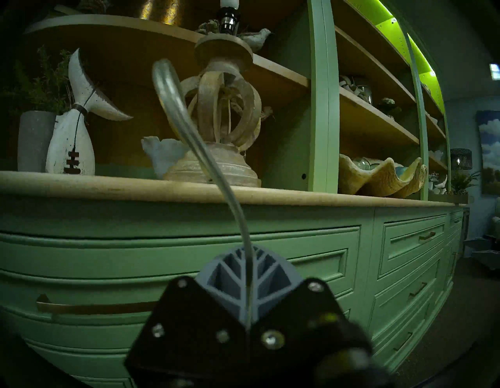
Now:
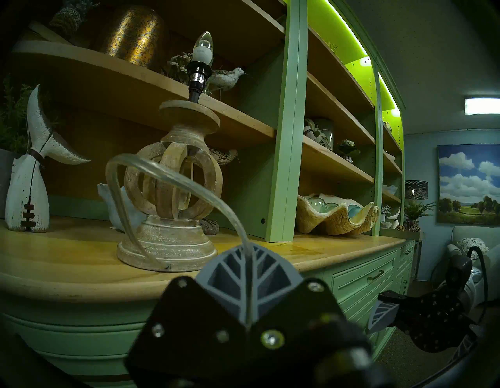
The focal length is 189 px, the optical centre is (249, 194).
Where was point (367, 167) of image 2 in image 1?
[410, 128]
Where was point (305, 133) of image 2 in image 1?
[341, 85]
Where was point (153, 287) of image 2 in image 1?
[199, 189]
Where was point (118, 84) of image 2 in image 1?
[152, 46]
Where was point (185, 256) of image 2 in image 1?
[229, 171]
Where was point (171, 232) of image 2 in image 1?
[213, 153]
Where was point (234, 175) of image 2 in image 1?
[271, 138]
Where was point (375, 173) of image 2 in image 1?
[419, 133]
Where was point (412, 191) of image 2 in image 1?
[458, 160]
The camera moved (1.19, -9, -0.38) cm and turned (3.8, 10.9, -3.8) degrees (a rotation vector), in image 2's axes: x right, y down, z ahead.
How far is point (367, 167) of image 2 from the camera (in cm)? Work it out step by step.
Same point in image 1: (410, 128)
Lens distortion: too large to triangulate
Depth: about 116.8 cm
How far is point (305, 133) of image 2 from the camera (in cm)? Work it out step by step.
Same point in image 1: (341, 85)
Lens distortion: too large to triangulate
Depth: about 75.1 cm
